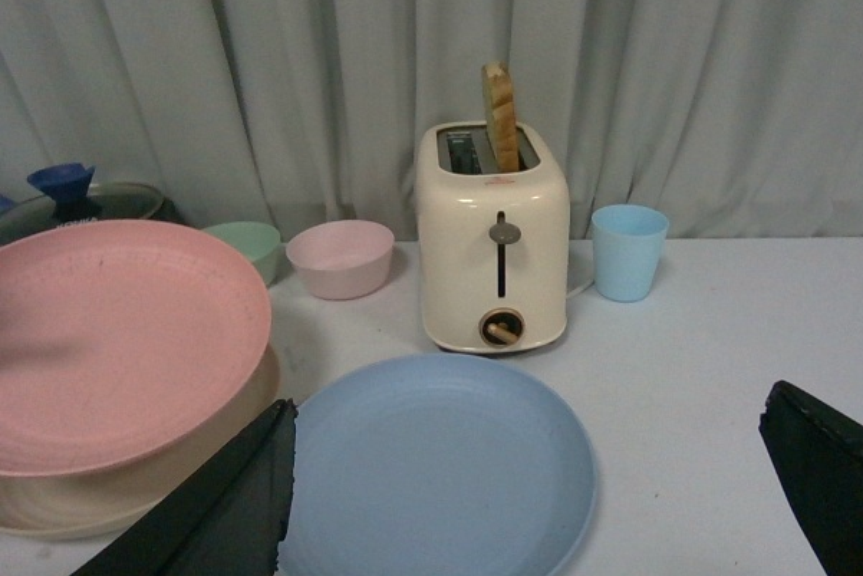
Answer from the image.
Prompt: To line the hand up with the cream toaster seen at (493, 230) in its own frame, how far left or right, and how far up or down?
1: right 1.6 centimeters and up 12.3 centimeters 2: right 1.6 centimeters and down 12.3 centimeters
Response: 2

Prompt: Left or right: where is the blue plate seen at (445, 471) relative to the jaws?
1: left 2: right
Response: 1

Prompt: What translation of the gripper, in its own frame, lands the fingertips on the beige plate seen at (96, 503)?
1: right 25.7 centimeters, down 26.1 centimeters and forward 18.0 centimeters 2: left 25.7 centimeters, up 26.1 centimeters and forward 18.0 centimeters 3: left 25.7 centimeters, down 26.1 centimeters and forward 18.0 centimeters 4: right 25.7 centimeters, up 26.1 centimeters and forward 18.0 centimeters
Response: 3

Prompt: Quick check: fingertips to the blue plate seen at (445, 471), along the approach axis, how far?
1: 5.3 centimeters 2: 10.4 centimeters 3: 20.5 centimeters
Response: 3

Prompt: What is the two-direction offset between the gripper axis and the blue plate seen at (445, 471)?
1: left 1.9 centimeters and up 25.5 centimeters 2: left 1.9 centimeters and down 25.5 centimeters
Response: 2

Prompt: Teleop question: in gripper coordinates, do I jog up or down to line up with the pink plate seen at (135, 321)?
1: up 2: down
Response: 2

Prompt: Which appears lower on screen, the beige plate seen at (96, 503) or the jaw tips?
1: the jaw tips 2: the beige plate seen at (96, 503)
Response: 2

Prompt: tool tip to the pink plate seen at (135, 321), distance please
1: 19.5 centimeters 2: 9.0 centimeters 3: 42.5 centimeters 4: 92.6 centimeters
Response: 3

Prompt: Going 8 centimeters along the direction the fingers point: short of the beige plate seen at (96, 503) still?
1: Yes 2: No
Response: 1

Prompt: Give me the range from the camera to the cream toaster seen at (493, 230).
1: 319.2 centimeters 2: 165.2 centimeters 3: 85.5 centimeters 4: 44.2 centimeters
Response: 4

